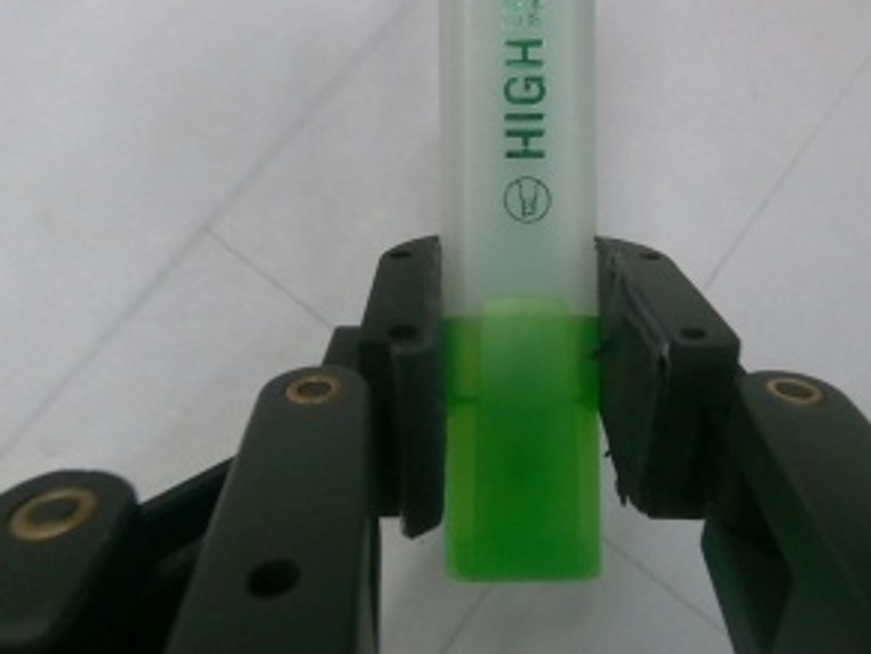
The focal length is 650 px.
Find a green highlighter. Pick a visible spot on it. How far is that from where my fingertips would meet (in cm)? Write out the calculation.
Where the fingertips would meet: pixel (503, 327), depth ~ 10.8 cm
Green highlighter: pixel (520, 213), depth ~ 9.0 cm
Ahead = object depth - fingertip depth = 9.0 - 10.8 = -1.8 cm
Right of the fingertips ~ 0.2 cm
Down from the fingertips ~ -1.5 cm
Total distance = sqrt(ahead**2 + right**2 + down**2) = sqrt((-1.8)**2 + 0.2**2 + (-1.5)**2) = 2.4 cm
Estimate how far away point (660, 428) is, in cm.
8.1
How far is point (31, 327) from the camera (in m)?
0.135
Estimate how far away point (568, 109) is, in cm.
9.2
